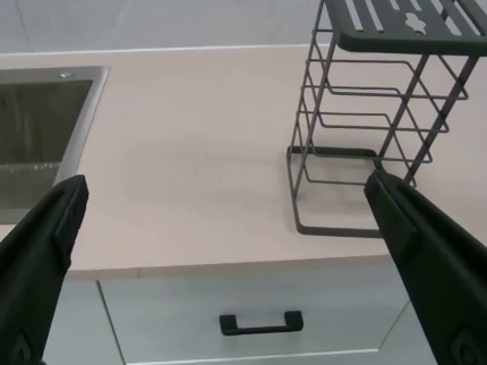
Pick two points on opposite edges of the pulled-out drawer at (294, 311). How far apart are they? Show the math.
Real span ≈ 37.1 cm
Edges: (112, 322), (403, 306)
Apparent span = √((403 − 112)² + (322 − 306)²) = 291 px
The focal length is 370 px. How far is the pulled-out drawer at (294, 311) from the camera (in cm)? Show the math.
Distance from the camera = focal length × real span / apparent span = 370 × 37.1 / 291 = 47.2 cm
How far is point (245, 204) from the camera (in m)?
0.447
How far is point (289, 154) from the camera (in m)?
0.507
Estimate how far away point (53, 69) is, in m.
0.755
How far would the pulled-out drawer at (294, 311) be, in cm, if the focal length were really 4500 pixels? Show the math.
Distance from the camera = focal length × real span / apparent span = 4500 × 37.1 / 291 = 573.7 cm
